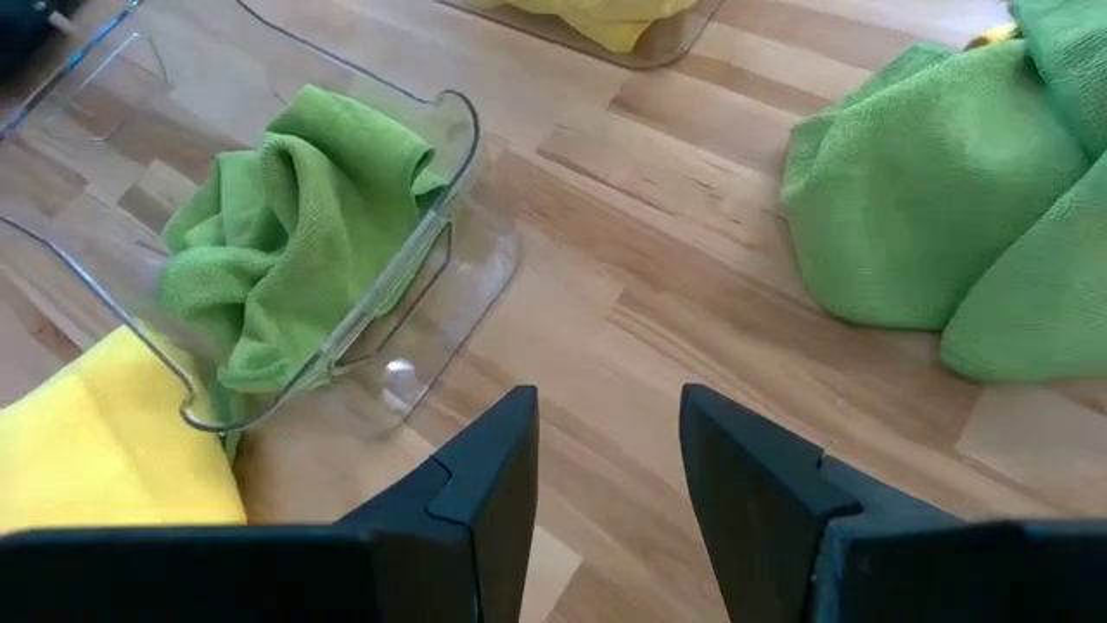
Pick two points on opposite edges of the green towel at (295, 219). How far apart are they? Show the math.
Actual size ≈ 14.3 cm
Opposite edges: (206, 335), (378, 112)
Size in the image = √((378 − 206)² + (335 − 112)²) = 282 px
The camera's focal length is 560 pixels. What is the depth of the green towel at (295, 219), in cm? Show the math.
Depth = focal length × actual size ÷ size in the image = 560 × 14.3 ÷ 282 = 28.4 cm
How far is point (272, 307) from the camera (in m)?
0.28
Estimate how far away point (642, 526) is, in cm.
26.3
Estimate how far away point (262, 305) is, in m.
0.27
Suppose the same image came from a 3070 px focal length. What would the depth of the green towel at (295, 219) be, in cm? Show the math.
Depth = focal length × actual size ÷ size in the image = 3070 × 14.3 ÷ 282 = 155.7 cm
